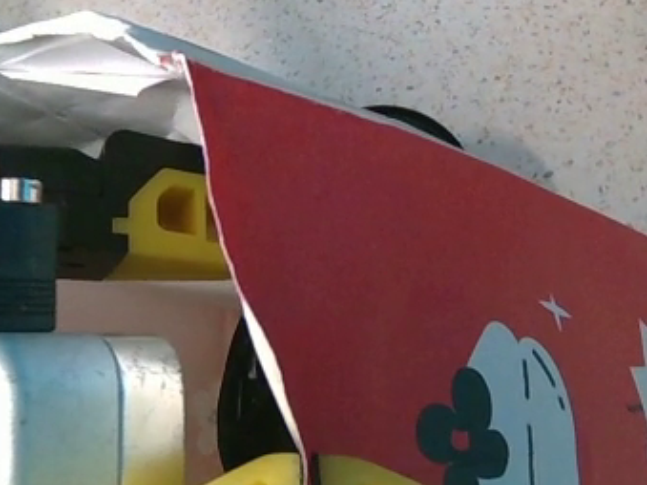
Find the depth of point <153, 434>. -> 87 mm
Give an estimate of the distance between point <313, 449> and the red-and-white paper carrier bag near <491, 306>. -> 49 mm
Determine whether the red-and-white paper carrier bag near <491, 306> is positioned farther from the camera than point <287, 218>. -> yes
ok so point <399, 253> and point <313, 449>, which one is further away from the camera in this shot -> point <399, 253>
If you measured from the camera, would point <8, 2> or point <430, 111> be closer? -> point <430, 111>
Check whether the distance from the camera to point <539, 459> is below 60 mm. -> no
